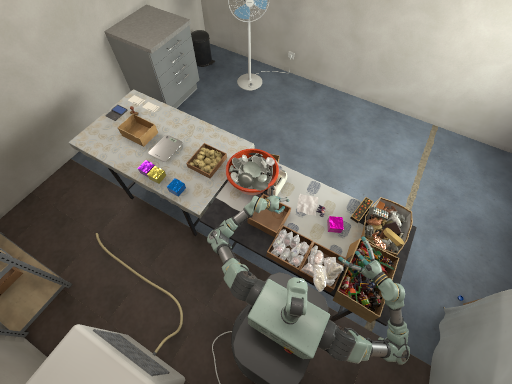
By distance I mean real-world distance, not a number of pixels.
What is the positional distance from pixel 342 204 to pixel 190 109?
2.302 metres

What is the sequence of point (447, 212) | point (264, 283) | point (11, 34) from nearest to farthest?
point (264, 283) → point (11, 34) → point (447, 212)

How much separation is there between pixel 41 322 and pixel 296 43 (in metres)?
3.753

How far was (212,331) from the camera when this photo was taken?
2.140 metres

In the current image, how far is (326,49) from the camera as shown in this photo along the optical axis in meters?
3.276

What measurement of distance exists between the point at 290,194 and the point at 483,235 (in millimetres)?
2010

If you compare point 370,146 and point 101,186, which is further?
point 370,146

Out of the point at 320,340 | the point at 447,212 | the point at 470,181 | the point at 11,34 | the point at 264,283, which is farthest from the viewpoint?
the point at 470,181

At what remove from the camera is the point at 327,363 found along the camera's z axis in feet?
6.698

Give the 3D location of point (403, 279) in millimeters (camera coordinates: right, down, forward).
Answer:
(1244, 738, 2362)

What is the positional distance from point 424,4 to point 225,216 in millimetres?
2599

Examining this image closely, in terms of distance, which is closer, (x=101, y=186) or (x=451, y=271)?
(x=451, y=271)

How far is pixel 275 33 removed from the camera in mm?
3452

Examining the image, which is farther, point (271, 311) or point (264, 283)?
point (264, 283)

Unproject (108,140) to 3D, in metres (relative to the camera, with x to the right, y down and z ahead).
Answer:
(-1.132, -0.395, 2.149)

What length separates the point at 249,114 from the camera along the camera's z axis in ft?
10.996

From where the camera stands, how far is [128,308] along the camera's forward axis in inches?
87.28

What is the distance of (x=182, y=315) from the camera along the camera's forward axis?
7.155 feet

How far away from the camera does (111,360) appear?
138.7 centimetres

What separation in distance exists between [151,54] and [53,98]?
3.190ft

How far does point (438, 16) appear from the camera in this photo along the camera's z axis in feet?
8.269

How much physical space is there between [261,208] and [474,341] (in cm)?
160.2

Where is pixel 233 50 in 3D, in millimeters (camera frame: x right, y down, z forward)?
(-319, -2009, 3977)
